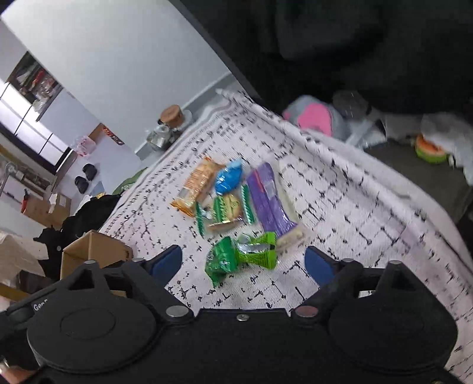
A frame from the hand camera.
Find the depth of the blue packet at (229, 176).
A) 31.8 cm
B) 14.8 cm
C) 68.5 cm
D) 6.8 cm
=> A
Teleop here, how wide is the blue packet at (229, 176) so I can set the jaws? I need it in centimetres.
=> 3.2 cm
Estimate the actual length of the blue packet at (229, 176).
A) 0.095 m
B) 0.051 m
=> B
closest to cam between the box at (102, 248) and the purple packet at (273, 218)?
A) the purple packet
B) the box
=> A
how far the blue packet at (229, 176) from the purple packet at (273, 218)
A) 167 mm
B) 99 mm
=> B
